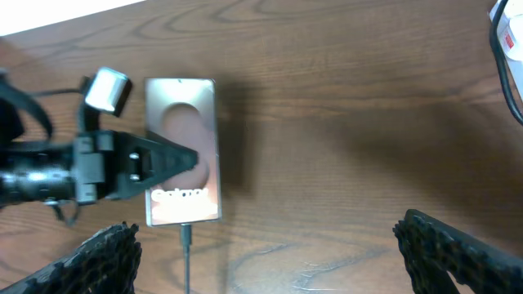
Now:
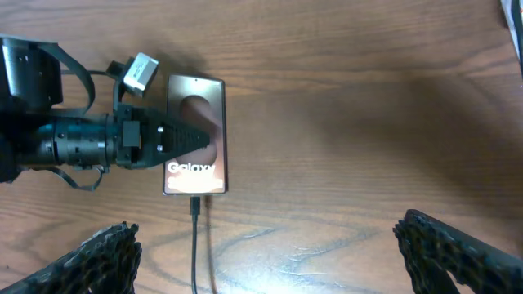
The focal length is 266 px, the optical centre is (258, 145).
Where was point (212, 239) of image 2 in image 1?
[228, 254]
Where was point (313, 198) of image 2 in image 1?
[323, 216]
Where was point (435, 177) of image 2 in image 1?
[441, 198]
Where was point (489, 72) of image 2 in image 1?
[489, 99]
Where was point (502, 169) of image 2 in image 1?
[507, 190]
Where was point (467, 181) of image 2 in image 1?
[472, 202]
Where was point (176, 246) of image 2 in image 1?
[195, 260]
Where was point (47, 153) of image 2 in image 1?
moved
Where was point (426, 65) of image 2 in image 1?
[429, 93]
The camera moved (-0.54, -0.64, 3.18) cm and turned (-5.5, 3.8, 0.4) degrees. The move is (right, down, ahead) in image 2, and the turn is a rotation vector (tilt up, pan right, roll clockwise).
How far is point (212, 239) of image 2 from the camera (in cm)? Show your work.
In image 1: (228, 254)
Lens distortion: small
With the camera's turn undone = (228, 254) rotated by (5.5, -3.8, -0.4) degrees = (212, 226)
Disparity in y = 226 - 239 = -13 px
Pixels from centre = 226 - 145 = 81 px
Depth = (focal length * move down - pixels from centre * move ahead) / disparity = (266 * (-0.64) - 81 * 3.18) / (-13) = (-170.24 - 257.58) / (-13) = -427.82 / (-13) = 32.9 cm
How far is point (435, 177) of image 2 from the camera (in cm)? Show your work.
In image 1: (441, 198)
Lens distortion: small
With the camera's turn undone = (441, 198) rotated by (5.5, -3.8, -0.4) degrees = (414, 169)
Disparity in x = 414 - 435 = -21 px
Pixels from centre = 414 - 258 = 156 px
Depth = (focal length * move right - pixels from centre * move ahead) / disparity = (266 * (-0.54) - 156 * 3.18) / (-21) = (-143.64 - 496.08) / (-21) = -639.72 / (-21) = 30.5 cm
